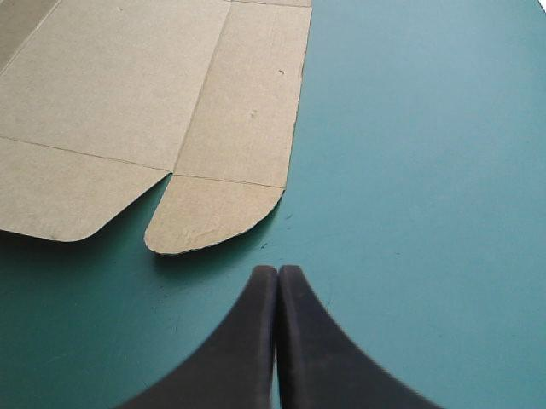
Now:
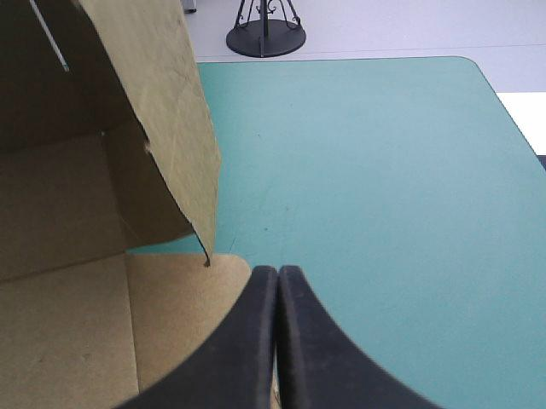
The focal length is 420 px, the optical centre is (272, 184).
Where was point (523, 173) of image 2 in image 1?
[542, 48]
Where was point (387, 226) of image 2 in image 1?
[397, 90]
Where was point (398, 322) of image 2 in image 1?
[401, 176]
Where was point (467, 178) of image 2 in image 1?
[484, 49]
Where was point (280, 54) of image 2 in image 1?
out of view
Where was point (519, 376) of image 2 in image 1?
[518, 228]
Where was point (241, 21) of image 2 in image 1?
out of view
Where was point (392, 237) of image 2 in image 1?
[401, 101]
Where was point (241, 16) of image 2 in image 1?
out of view
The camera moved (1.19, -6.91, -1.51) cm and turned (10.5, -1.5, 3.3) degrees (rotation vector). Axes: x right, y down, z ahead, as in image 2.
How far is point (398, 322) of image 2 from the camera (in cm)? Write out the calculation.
In image 1: (401, 176)
Lens distortion: small
Without the rotation = (401, 176) rotated by (-10.5, 1.5, -3.3) degrees = (416, 246)
Shift in y = 246 - 322 = -76 px
Pixels from centre = 246 - 184 = 62 px
Depth = (focal length · move down - pixels from centre · move ahead) / shift = (420 · (-6.91) - 62 · (-1.51)) / (-76) = (-2902.2 - (-93.62)) / (-76) = -2808.58 / (-76) = 37.0 cm
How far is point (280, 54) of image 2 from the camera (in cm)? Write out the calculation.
In image 1: out of view, so can't triangulate
Depth ≈ 257.0 cm
